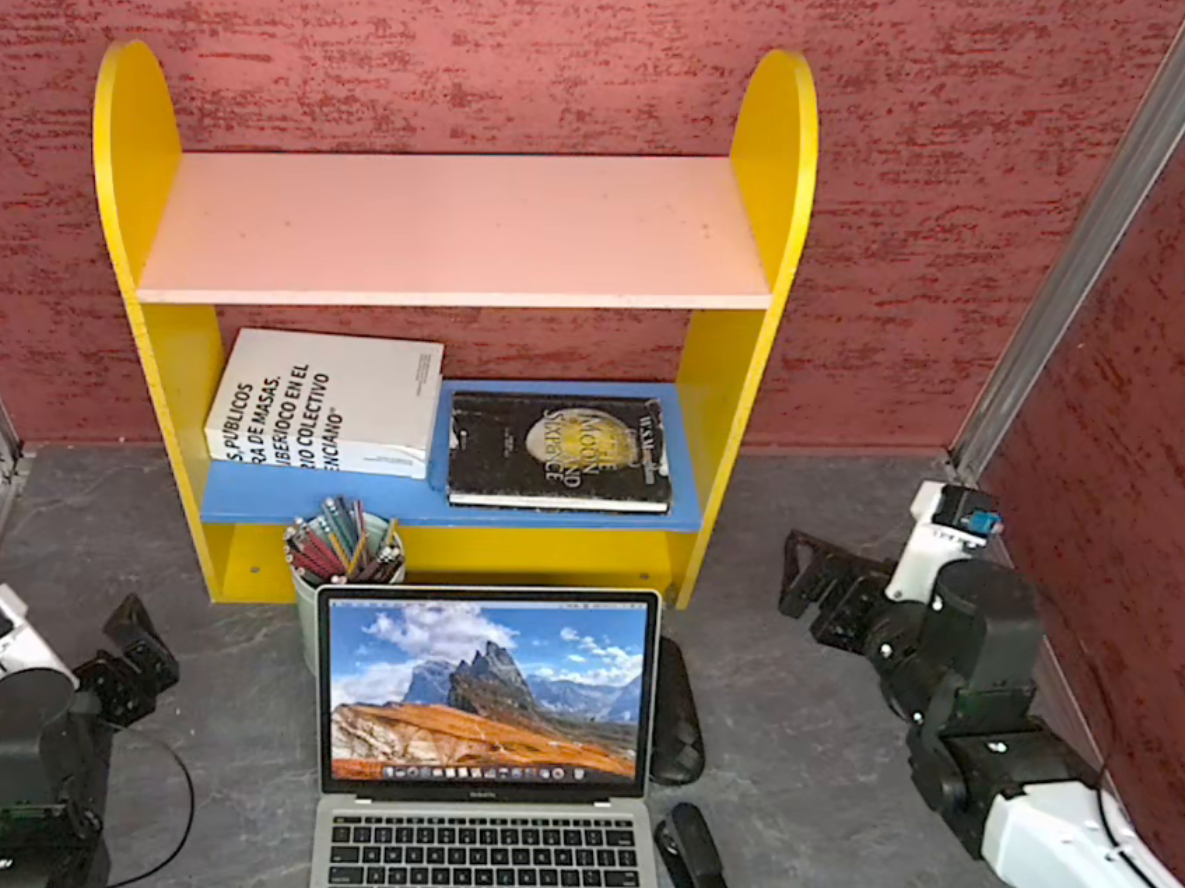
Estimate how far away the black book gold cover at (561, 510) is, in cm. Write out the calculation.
Real size ≈ 20.9 cm
Opposite edges: (452, 511), (670, 509)
Size in the image = sqrt((670 - 452)^2 + (511 - 509)^2) = 218 px
Focal length ≈ 1010 px
Depth = focal length * real size / size in the image = 1010 * 20.9 / 218 = 96.8 cm
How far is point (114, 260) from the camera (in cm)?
75.9
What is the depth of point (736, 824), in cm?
93.3
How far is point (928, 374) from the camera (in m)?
1.19
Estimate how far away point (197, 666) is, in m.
1.04
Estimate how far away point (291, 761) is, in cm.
97.3
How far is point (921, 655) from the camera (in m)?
0.66
